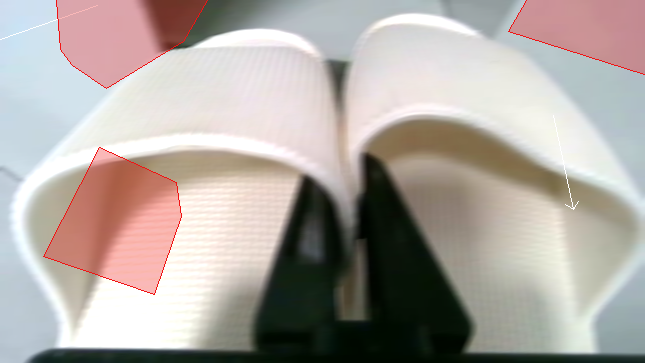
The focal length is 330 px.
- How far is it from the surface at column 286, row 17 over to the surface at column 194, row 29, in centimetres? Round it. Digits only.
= 10
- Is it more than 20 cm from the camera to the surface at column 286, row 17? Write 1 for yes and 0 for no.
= 1
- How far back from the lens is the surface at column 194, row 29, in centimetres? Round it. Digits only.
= 36
